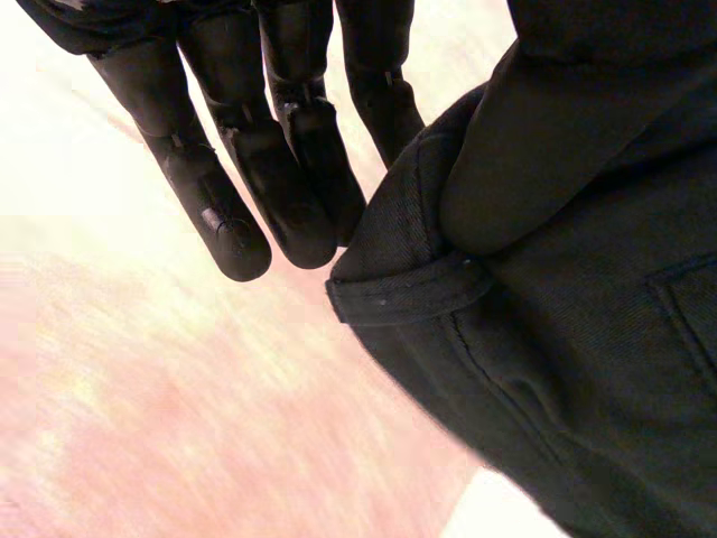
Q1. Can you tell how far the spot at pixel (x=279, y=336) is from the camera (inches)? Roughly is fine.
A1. Estimated at 24 in.

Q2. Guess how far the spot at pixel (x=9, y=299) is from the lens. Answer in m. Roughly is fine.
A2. The spot at pixel (x=9, y=299) sits about 0.56 m away.

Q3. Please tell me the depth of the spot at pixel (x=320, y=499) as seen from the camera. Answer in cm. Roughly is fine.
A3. It's 57 cm away.

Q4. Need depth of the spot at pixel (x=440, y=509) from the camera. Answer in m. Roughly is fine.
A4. Close to 0.59 m.

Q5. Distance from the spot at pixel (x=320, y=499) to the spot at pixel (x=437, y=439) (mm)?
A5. Around 175 mm.

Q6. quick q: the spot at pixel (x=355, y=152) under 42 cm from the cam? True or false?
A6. false

